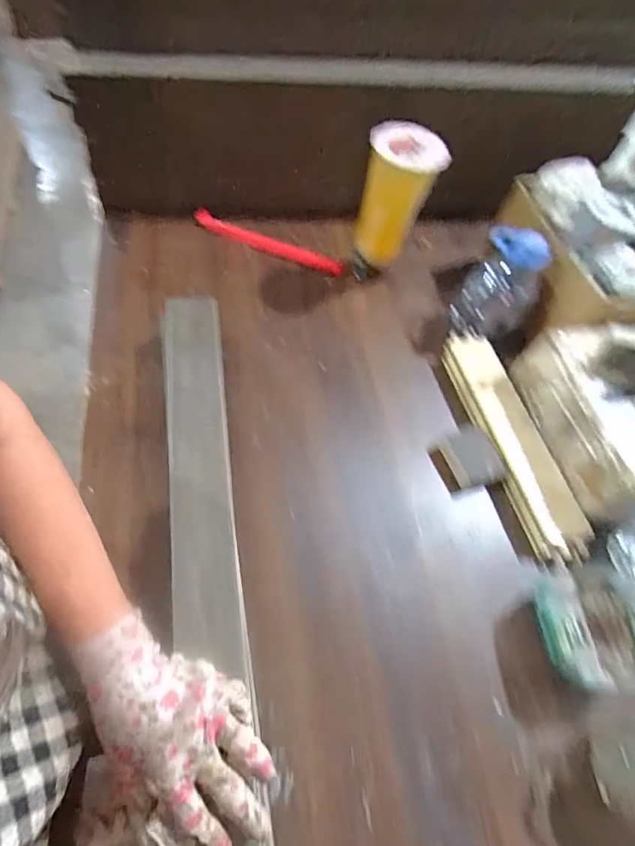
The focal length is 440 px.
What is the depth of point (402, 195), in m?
0.560
